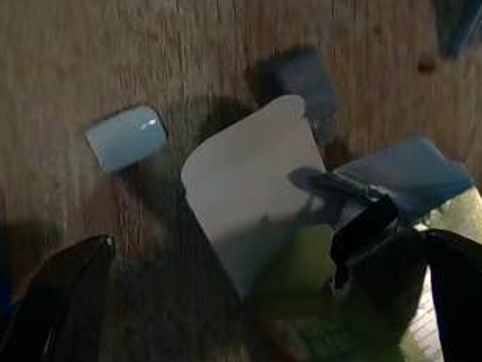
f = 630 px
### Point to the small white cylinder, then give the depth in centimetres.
(127, 136), 13.0 centimeters

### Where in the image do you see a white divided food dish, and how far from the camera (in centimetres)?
I don't see any white divided food dish in this image.

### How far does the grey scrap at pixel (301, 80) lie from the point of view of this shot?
approx. 12.6 centimeters

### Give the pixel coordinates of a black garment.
I can't answer that: there isn't a black garment in the photo.

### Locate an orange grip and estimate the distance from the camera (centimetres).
I can't spot any orange grip.

